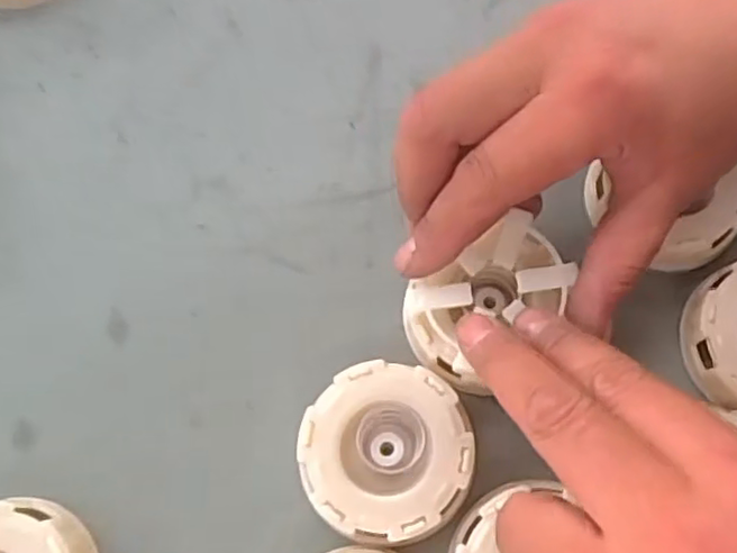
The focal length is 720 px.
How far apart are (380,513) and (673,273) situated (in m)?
0.150

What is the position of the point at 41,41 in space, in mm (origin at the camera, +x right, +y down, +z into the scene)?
(-144, -105, 331)

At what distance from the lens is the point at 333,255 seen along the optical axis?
300 mm

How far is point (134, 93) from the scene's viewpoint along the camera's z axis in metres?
0.325

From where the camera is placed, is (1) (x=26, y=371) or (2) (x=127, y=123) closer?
(1) (x=26, y=371)

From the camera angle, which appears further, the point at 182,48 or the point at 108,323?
the point at 182,48

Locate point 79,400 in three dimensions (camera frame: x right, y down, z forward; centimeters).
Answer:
(-10.9, 4.7, 28.6)

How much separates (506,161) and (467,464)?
4.17 inches

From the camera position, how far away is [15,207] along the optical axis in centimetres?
31.2

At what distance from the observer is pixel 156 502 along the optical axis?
0.272m

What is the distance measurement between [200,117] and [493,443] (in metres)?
0.188

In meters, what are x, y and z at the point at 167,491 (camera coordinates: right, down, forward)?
(-0.073, 0.079, 0.273)

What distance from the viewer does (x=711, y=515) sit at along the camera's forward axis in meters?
0.162

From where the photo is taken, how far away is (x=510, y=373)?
21.3cm

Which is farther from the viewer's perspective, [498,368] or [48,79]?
[48,79]

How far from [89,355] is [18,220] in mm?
67

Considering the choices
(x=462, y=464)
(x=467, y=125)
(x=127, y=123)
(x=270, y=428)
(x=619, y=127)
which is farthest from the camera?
(x=127, y=123)

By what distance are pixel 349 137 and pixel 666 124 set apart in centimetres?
15.0

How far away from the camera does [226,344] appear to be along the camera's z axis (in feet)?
0.957

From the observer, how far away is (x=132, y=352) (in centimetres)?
29.2

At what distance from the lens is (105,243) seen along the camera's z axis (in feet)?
1.009

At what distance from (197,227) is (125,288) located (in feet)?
0.123

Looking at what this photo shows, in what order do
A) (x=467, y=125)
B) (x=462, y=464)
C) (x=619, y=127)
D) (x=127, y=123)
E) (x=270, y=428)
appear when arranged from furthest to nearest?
(x=127, y=123)
(x=270, y=428)
(x=462, y=464)
(x=467, y=125)
(x=619, y=127)
